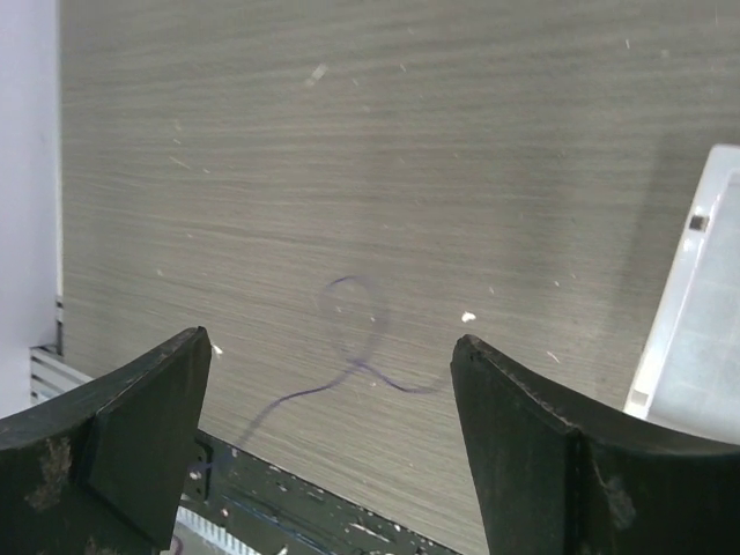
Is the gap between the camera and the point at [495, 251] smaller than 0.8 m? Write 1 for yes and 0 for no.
1

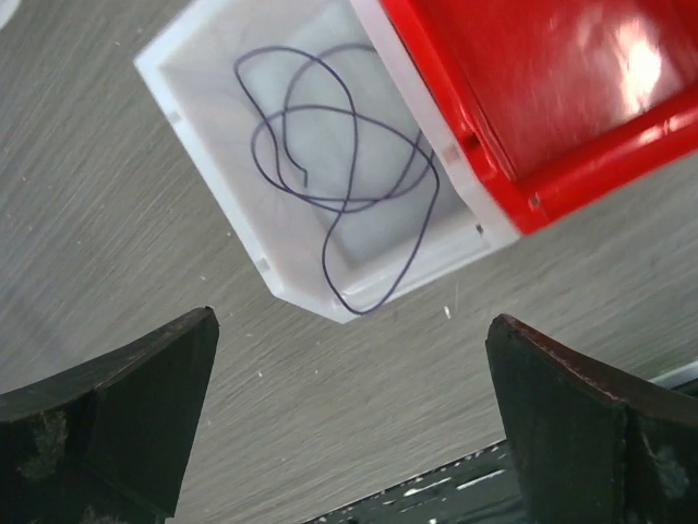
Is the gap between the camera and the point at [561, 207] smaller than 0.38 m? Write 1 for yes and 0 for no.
1

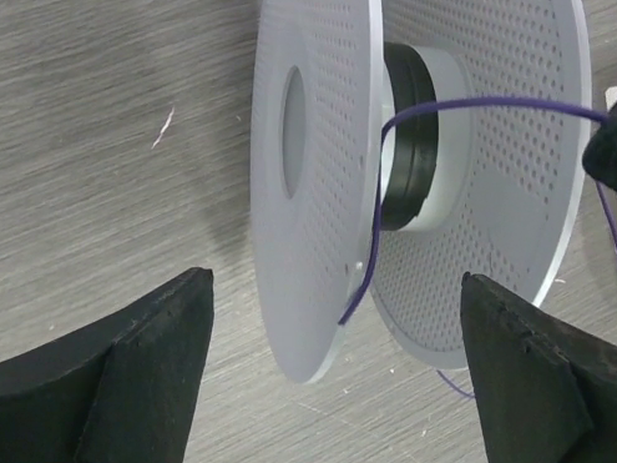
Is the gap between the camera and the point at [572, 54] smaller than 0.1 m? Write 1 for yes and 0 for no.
0

